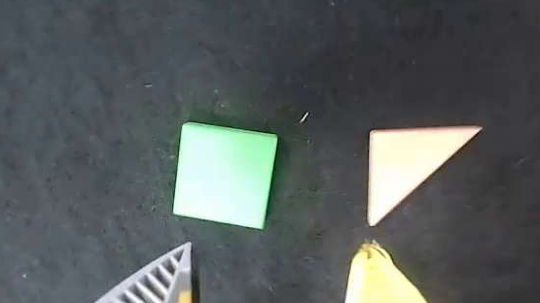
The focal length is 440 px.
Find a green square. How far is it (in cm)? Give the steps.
Pixel: (225, 176)
Opposite edges: (177, 168), (271, 182)
Size in the image = √((271 - 177)² + (182 - 168)²) = 95 px
Physical size ≈ 3.6 cm
Depth = focal length × physical size / size in the image = 440 × 3.6 / 95 = 16.7 cm
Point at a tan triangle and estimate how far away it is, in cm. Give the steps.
Pixel: (409, 165)
Opposite edges: (383, 129), (427, 178)
Size in the image = √((427 - 383)² + (178 - 129)²) = 66 px
Physical size ≈ 2.4 cm
Depth = focal length × physical size / size in the image = 440 × 2.4 / 66 = 16.0 cm
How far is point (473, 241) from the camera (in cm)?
16.5
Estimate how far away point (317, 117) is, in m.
0.162
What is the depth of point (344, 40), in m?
0.157
